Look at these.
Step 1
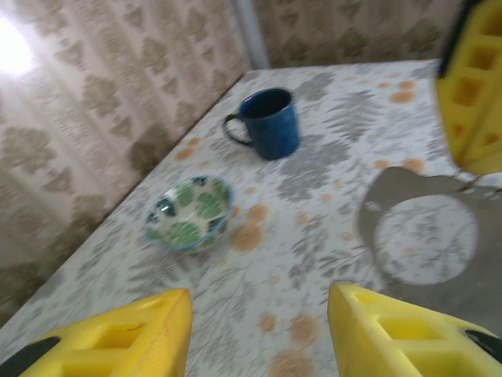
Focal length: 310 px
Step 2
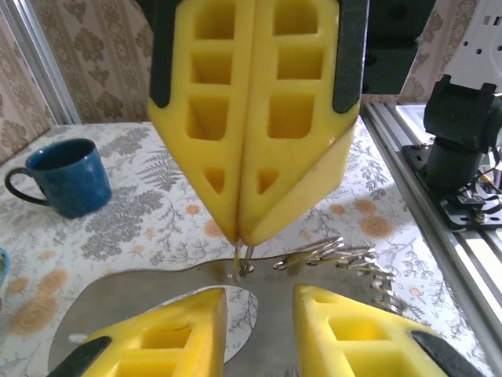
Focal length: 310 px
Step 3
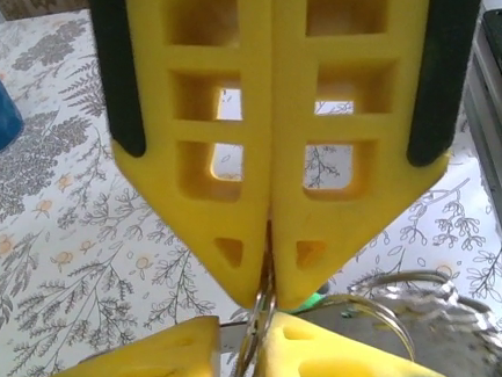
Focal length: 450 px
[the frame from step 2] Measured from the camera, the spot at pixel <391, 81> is 12.0 cm away.
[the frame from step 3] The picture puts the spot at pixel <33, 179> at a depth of 41.7 cm.
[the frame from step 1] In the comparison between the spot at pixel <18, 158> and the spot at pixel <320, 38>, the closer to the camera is the spot at pixel <18, 158>.
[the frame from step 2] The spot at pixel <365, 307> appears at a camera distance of 7.4 cm.
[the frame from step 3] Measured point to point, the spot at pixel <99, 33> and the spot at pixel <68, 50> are 58.8 cm apart.
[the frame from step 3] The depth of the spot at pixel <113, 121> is 6.8 cm.
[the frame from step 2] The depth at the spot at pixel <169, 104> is 7.4 cm.
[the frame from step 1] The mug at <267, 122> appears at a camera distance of 44.5 cm.
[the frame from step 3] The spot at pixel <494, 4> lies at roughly 46.3 cm from the camera.
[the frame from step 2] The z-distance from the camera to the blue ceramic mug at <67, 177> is 39.4 cm.
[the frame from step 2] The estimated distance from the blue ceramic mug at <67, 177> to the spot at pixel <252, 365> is 32.2 cm.
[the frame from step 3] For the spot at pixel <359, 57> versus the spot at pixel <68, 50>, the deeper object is the spot at pixel <68, 50>.
